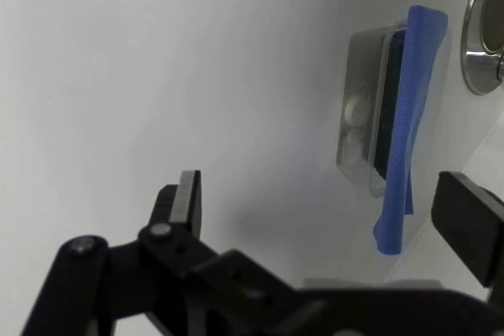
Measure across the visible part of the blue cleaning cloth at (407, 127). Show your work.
Actual size: about 20.3 cm
Edges: (384, 253), (429, 9)
Size in the image = sqrt((429 - 384)^2 + (253 - 9)^2) = 248 px
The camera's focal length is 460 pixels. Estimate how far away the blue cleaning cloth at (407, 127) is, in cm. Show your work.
Depth = focal length * actual size / size in the image = 460 * 20.3 / 248 = 37.7 cm
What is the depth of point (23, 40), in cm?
25.2
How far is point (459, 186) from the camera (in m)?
0.149
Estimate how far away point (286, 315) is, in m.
0.084
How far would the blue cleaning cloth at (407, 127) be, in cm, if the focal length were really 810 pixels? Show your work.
Depth = focal length * actual size / size in the image = 810 * 20.3 / 248 = 66.3 cm
